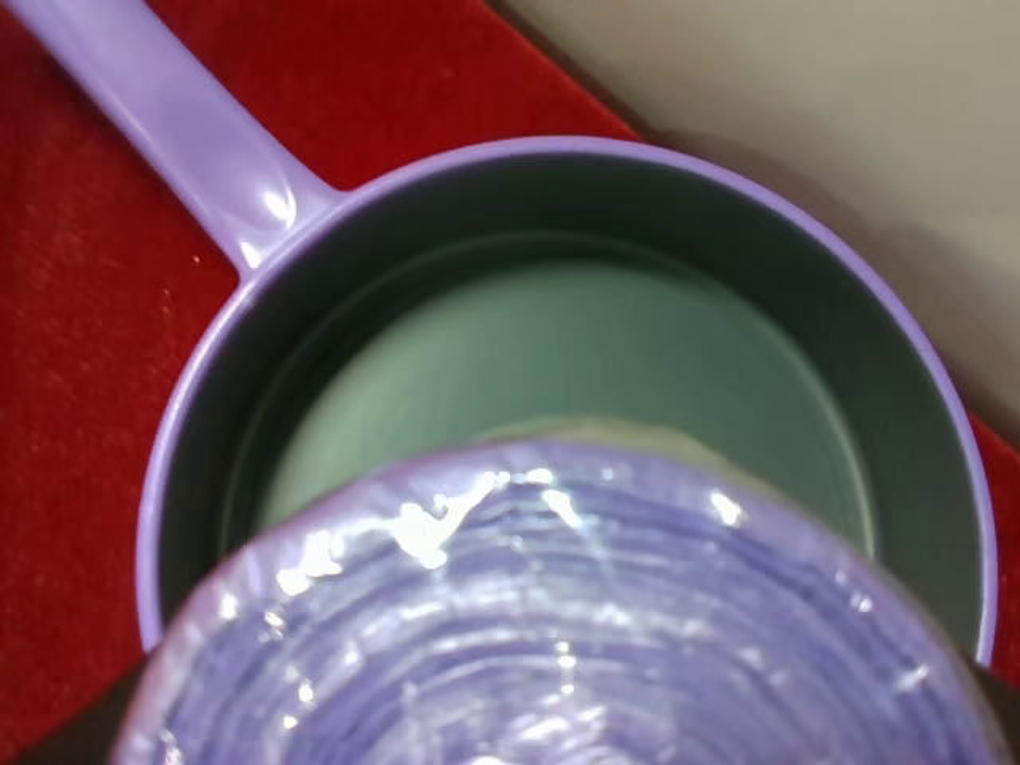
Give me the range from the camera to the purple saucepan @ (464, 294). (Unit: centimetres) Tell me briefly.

Roughly 21.1 cm.

